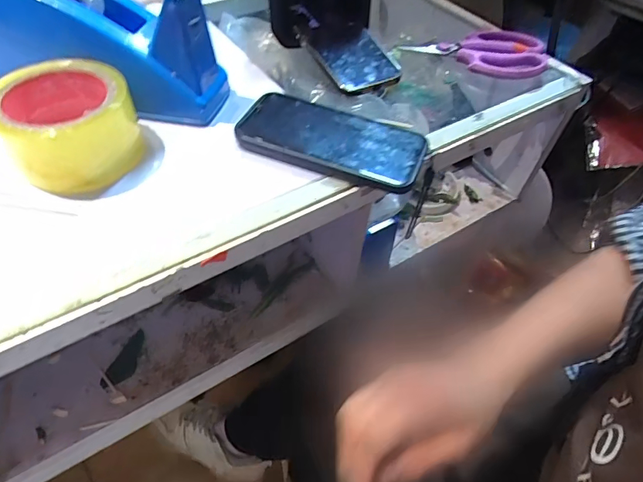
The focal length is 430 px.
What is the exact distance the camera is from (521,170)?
58.1cm

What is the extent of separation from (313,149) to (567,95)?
299 mm

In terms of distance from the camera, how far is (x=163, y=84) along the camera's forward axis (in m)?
0.379

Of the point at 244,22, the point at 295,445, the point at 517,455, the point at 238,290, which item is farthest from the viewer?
the point at 295,445

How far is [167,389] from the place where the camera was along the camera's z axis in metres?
0.406

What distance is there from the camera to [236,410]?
2.304 feet

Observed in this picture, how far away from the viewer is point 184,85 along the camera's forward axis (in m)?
0.378

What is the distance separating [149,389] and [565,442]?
38.0cm

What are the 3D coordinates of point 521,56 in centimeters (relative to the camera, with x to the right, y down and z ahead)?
(21.8, -20.1, 48.4)

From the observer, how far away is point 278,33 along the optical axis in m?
0.478

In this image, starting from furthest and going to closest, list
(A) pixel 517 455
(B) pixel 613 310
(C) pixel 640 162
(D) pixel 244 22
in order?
1. (C) pixel 640 162
2. (D) pixel 244 22
3. (A) pixel 517 455
4. (B) pixel 613 310

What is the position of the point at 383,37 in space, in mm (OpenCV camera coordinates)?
(94, -313, 679)

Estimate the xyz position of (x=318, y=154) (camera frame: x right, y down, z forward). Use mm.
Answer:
(-3, -71, 358)

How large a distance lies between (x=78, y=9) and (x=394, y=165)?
0.950 ft

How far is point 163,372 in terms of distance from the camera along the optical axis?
1.361 feet

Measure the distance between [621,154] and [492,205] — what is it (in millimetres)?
342

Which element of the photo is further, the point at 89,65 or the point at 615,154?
the point at 615,154

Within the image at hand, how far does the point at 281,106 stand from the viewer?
0.402 meters

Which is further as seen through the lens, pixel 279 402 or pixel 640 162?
pixel 640 162

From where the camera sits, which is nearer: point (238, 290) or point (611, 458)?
point (611, 458)

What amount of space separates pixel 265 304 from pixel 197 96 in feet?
0.725

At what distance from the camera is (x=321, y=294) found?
472 millimetres

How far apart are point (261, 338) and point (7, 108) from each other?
0.298m
